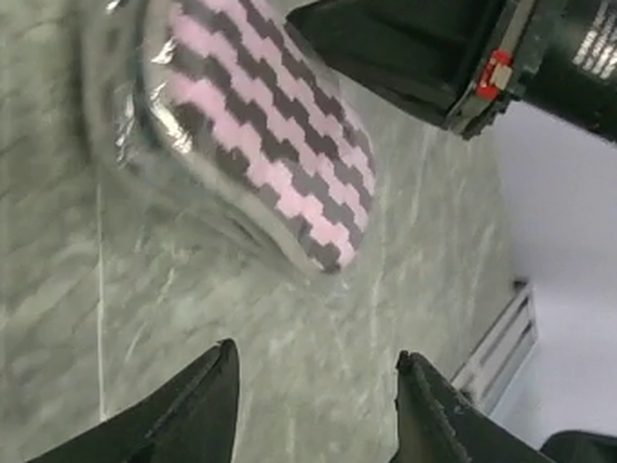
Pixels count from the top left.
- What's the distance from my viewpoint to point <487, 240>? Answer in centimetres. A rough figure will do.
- About 63 cm
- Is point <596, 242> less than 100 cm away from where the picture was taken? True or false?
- True
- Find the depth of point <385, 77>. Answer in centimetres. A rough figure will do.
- About 30 cm
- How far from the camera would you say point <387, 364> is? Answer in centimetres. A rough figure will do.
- About 47 cm
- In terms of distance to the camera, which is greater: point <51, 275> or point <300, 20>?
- Point <300, 20>
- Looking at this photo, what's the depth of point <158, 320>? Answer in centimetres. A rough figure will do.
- About 30 cm
